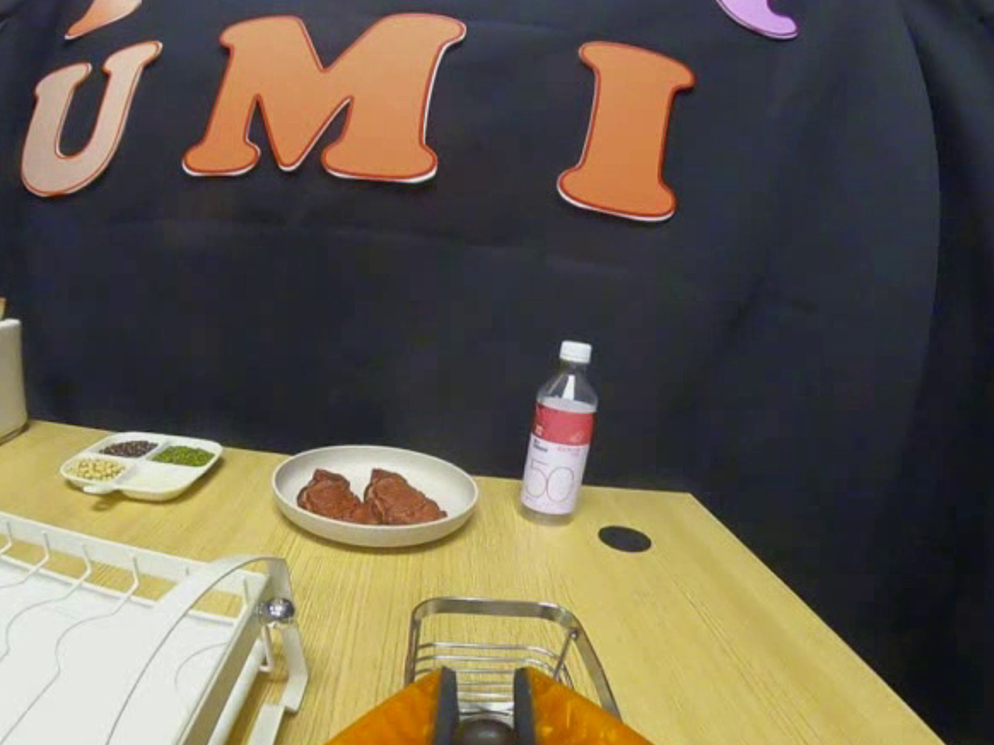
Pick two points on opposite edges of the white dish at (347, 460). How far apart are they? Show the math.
Physical size ≈ 19.8 cm
Edges: (273, 487), (476, 505)
Size in the image = sqrt((476 - 273)^2 + (505 - 487)^2) = 204 px
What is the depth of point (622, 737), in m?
0.102
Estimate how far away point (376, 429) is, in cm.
70.5
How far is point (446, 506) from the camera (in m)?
0.536
